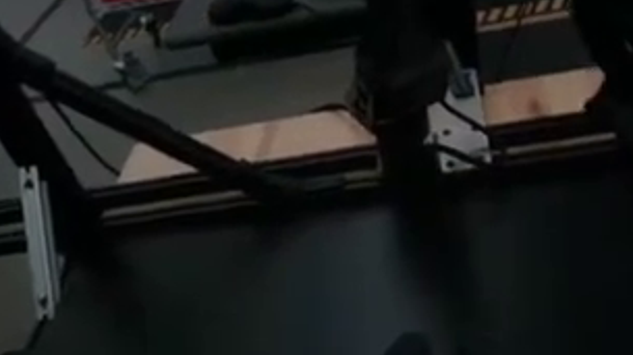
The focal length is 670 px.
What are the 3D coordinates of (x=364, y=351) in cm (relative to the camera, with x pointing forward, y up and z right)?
(53.7, -14.2, 3.9)

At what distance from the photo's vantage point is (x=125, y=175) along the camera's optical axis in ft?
2.753

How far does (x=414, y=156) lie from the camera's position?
67.0 centimetres

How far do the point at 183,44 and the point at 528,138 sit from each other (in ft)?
1.684

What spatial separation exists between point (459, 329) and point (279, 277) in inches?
7.24

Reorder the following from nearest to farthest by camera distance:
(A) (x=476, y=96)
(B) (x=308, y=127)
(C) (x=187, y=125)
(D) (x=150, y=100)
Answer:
(A) (x=476, y=96), (B) (x=308, y=127), (C) (x=187, y=125), (D) (x=150, y=100)

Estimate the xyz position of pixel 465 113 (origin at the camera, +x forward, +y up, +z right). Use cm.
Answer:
(73.1, 6.9, 16.3)

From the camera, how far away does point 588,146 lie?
65.1cm

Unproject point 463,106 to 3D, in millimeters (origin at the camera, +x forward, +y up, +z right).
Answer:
(742, 77, 163)

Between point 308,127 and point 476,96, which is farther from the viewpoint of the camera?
point 308,127

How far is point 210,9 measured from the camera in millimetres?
976

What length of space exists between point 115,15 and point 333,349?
2.768 metres

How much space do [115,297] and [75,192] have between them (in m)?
0.131

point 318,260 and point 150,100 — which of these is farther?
point 150,100

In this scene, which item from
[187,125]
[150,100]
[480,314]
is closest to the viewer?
[480,314]

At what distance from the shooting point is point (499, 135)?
2.287 ft

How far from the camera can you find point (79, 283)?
0.700 m

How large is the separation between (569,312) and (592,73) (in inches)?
14.34

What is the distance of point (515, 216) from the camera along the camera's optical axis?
0.616 metres

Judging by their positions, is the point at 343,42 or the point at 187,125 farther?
the point at 187,125

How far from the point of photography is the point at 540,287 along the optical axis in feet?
1.782

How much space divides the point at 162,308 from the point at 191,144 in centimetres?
16.1

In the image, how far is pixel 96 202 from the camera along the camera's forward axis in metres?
0.766
